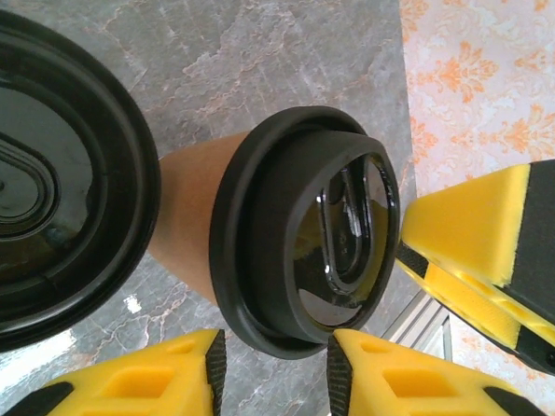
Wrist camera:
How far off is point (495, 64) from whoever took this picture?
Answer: 35.7 cm
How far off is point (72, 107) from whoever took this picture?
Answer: 11.8 cm
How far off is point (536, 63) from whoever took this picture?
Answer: 33.6 cm
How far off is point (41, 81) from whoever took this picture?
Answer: 10.9 cm
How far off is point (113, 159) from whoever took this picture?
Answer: 12.5 cm
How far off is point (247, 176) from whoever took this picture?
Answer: 10.6 cm
